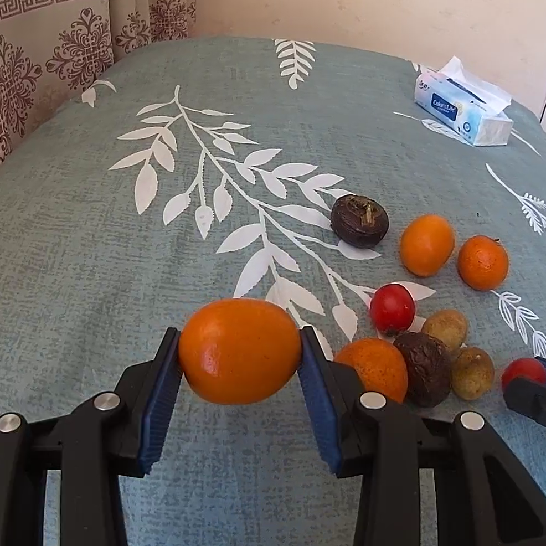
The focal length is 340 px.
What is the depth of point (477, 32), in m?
0.833
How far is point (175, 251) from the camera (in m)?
0.203
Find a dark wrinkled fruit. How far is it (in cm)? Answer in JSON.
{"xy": [358, 220], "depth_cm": 20.7}
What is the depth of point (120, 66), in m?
0.427
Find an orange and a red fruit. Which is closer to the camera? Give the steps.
Orange: at (238, 347), depth ~ 10.0 cm
Red fruit: at (392, 309), depth ~ 15.9 cm
Depths: 10.0 < 15.9
Closer to the camera: orange
